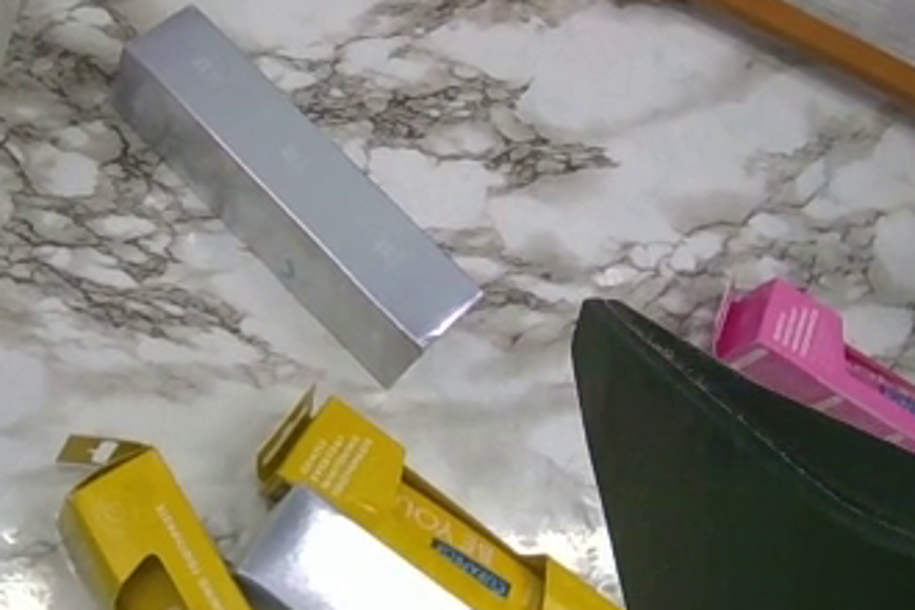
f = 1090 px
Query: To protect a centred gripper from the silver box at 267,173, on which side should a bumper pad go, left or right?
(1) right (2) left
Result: (2)
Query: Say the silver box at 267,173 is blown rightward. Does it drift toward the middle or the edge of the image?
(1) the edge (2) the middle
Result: (2)
